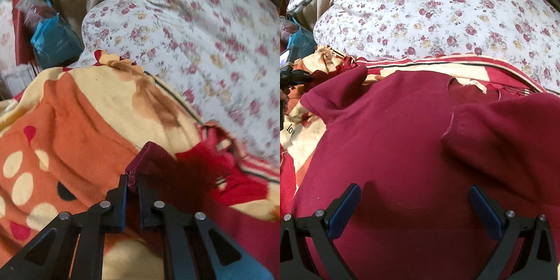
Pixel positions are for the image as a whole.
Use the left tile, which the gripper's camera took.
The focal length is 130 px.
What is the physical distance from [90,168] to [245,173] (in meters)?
0.244

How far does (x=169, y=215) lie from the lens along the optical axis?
69 mm

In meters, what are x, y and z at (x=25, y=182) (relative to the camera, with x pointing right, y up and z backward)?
(-0.116, -0.043, -0.092)

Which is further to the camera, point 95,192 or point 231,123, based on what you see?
point 231,123

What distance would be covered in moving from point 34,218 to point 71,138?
0.310 feet

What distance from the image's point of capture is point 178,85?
222 millimetres

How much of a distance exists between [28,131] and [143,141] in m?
0.139

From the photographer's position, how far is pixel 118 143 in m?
0.145

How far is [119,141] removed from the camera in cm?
14.6

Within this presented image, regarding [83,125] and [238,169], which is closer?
[83,125]

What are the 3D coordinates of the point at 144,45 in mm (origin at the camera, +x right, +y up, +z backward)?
(13, 203, -233)

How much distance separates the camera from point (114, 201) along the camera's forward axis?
82mm

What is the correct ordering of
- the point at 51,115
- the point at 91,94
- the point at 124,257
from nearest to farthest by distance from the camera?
the point at 124,257, the point at 51,115, the point at 91,94

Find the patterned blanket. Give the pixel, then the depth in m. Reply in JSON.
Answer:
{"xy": [57, 129], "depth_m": 0.129}

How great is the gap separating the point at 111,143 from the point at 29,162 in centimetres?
9.6

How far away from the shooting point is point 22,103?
0.137m

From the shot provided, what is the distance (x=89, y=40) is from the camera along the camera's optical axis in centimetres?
30.8

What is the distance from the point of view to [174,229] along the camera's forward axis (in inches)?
2.26
